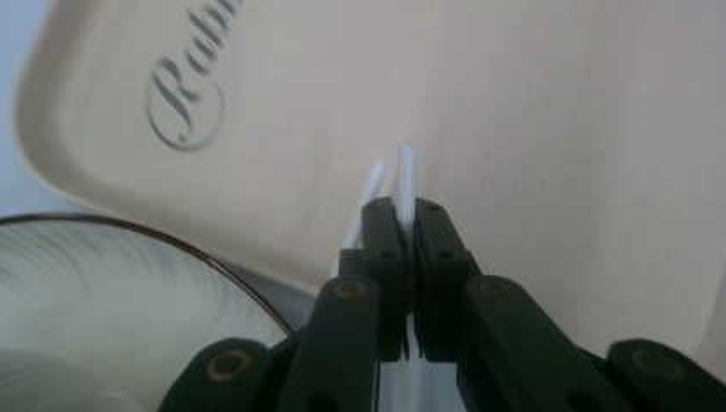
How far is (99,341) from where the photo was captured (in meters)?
0.13

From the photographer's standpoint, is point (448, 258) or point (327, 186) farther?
point (327, 186)

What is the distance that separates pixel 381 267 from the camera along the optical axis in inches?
3.03

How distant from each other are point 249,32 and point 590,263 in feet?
0.50

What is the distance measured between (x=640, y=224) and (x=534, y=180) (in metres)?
0.04

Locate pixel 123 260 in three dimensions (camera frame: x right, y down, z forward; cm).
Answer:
(-7.7, 1.8, 12.0)

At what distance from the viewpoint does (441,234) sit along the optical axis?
85 millimetres

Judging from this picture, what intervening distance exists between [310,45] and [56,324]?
13.5 centimetres

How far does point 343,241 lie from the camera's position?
0.14 metres

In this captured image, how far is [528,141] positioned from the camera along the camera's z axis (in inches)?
5.47

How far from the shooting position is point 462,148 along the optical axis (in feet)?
0.46

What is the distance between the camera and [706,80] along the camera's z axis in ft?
0.46

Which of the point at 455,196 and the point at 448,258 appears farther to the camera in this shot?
the point at 455,196

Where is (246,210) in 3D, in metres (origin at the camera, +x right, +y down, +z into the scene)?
(-0.043, 0.002, 0.138)

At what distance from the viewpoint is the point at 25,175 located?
5.64 inches

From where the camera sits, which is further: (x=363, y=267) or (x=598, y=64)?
(x=598, y=64)

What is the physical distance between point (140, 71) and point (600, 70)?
0.17m

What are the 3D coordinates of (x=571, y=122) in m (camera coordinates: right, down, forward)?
(0.078, -0.031, 0.139)

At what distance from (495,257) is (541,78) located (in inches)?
2.73

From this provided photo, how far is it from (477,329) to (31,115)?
0.17m

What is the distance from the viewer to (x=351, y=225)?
0.14 meters
